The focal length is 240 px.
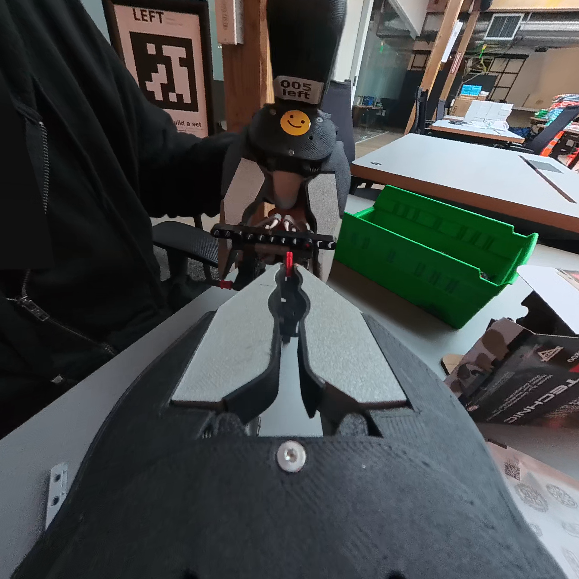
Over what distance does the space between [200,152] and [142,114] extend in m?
0.082

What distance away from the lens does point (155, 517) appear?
0.042 metres

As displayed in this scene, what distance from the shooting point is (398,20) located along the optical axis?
481.8cm

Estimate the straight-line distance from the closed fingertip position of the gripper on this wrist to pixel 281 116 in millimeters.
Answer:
146

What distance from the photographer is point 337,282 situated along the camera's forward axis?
1.401 ft

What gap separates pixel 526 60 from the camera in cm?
492.1

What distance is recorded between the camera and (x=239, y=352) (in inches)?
3.09

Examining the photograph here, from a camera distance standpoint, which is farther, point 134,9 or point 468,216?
point 134,9

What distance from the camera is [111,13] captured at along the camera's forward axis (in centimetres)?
58.0

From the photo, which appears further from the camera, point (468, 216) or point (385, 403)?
point (468, 216)

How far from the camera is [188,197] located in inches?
15.60

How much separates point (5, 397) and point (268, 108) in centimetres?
35.4

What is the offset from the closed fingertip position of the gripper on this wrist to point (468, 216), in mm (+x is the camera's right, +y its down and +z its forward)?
(332, -121, 297)

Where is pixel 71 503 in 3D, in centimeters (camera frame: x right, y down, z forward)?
(-4.1, 4.1, 4.6)

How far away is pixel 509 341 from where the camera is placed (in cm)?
18.6

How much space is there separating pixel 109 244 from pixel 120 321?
0.326 ft

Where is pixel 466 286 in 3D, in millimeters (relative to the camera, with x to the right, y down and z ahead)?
(234, -4, 321)

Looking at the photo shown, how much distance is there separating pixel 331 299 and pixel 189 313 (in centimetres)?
28.7

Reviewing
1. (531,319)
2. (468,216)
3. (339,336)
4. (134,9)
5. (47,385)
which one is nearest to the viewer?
(339,336)

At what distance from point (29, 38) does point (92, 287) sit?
0.230m

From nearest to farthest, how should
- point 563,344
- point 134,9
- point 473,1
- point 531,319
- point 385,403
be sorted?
point 385,403 < point 563,344 < point 531,319 < point 134,9 < point 473,1

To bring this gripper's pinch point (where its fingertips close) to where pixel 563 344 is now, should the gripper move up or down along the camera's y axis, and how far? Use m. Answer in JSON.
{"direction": "down", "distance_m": 0.053}

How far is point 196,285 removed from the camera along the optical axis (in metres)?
0.543

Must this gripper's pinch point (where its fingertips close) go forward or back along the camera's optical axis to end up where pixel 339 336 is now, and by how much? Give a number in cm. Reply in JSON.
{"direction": "back", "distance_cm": 6.8}

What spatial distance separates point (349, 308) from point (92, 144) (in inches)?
13.20

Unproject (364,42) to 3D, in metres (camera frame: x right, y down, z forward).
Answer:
(1.260, -4.161, 4.100)

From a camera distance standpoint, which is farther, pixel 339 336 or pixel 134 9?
pixel 134 9
